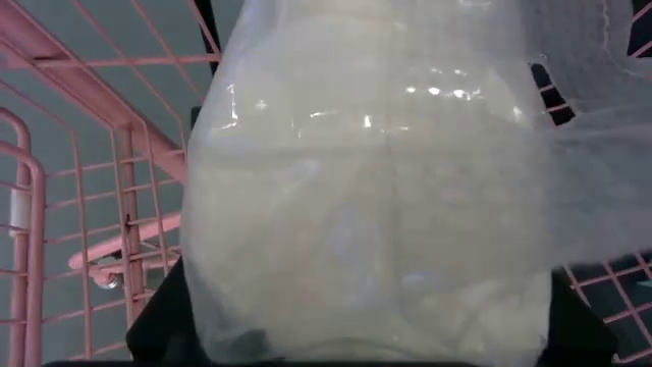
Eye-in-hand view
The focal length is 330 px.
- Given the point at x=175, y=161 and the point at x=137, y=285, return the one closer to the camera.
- The point at x=137, y=285.
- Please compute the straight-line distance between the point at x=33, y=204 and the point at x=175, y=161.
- About 11.2 centimetres.
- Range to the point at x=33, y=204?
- About 22.6 centimetres.
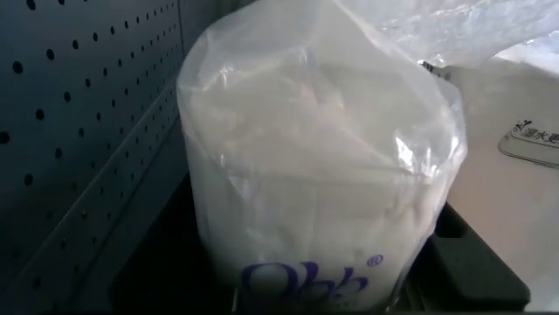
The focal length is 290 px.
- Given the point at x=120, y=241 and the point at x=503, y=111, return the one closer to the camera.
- The point at x=503, y=111.
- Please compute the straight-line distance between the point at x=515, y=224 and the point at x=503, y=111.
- About 5.4 centimetres.
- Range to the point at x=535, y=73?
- About 12.5 centimetres.
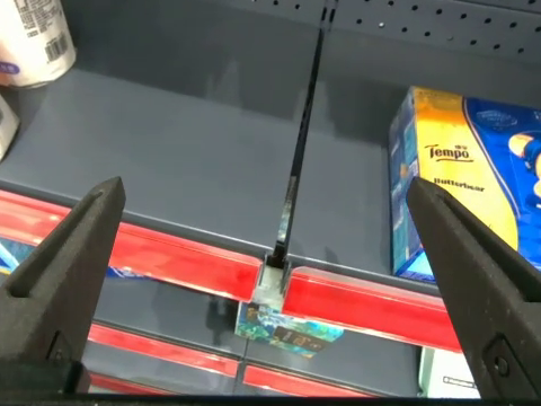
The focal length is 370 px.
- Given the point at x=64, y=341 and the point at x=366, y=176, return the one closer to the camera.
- The point at x=64, y=341.
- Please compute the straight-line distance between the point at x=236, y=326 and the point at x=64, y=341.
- About 60.0 centimetres.
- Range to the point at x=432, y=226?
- About 11.4 centimetres.
